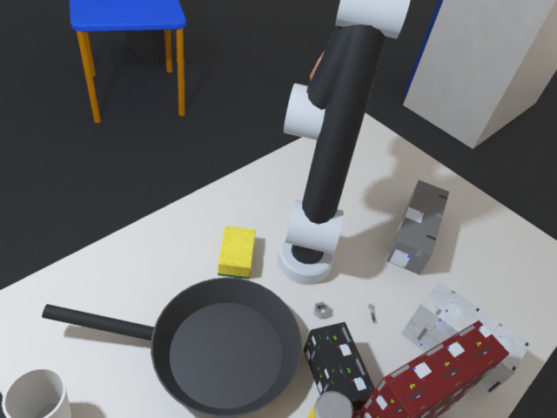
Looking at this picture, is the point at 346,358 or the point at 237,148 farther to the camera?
the point at 237,148

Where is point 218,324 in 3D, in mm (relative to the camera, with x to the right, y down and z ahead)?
(-105, 200, 806)

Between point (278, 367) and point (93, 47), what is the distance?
2310mm

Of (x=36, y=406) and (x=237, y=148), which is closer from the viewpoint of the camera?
(x=36, y=406)

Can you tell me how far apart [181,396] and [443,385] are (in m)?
0.373

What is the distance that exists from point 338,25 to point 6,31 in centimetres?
251.2

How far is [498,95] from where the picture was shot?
83.13 inches

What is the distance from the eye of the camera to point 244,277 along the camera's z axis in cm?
87.7

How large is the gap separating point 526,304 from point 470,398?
260 millimetres

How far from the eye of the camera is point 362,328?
84.1cm

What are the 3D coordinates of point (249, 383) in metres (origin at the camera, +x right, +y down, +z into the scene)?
(-0.047, 0.279, 0.743)

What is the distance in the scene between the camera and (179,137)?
2.103 meters

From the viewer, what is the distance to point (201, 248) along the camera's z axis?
0.916 metres

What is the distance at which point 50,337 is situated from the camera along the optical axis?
75.6 cm

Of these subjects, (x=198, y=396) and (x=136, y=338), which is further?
(x=136, y=338)

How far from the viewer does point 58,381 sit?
0.636m

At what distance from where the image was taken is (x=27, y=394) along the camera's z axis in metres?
0.639
